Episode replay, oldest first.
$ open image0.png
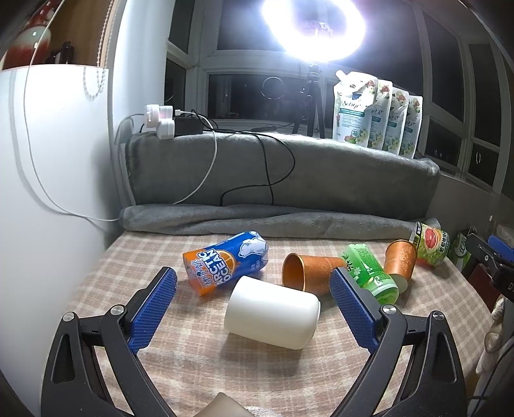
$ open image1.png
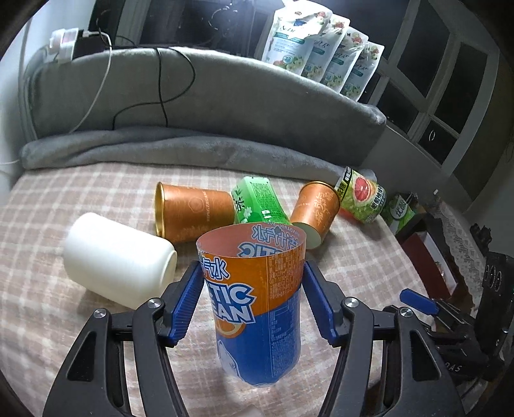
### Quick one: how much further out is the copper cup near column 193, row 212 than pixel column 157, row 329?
12.9 cm

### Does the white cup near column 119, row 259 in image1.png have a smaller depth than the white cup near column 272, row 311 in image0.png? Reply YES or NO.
YES

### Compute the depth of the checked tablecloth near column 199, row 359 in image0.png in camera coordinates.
17.4 cm

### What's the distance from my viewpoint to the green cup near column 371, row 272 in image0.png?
23.8 cm

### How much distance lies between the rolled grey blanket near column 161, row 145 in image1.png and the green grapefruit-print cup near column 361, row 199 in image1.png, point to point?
36.2 cm

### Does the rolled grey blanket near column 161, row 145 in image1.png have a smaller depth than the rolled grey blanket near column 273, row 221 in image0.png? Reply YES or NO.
YES

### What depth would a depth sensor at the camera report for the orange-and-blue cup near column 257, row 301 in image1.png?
9.0 cm

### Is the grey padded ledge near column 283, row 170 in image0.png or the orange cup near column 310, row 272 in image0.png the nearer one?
the orange cup

